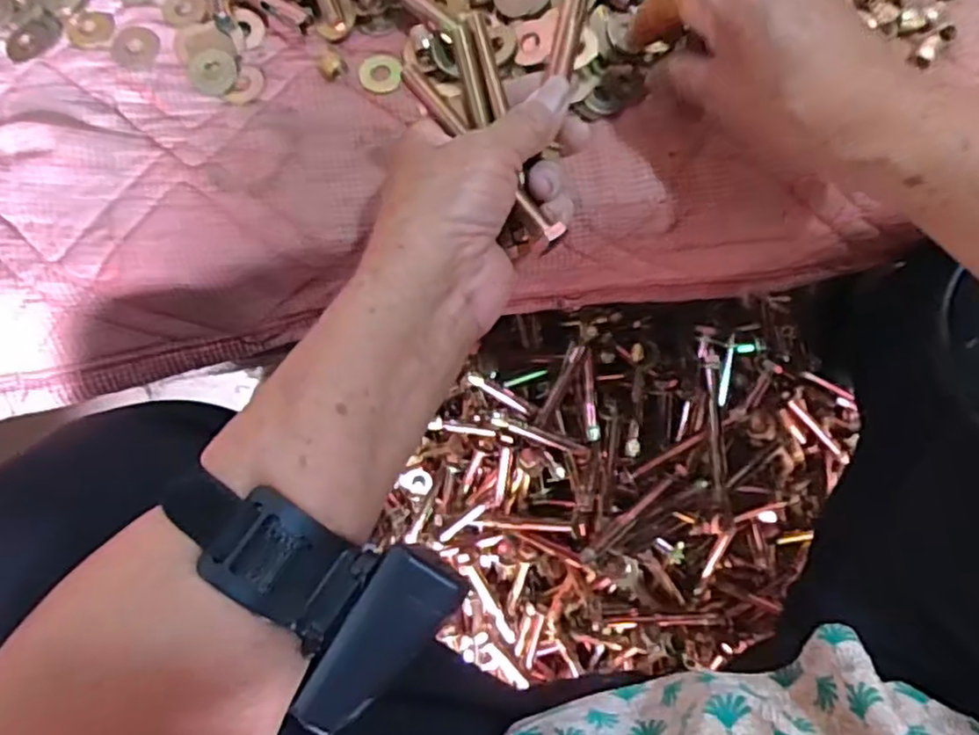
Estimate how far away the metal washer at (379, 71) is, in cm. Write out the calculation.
Edge pixels: (357, 74), (400, 74)
Real size: about 2.4 cm
Apparent size = 400 - 357 = 43 px
Focal length: about 680 px
Distance from the camera = focal length * real size / apparent size = 680 * 2.4 / 43 = 38.0 cm
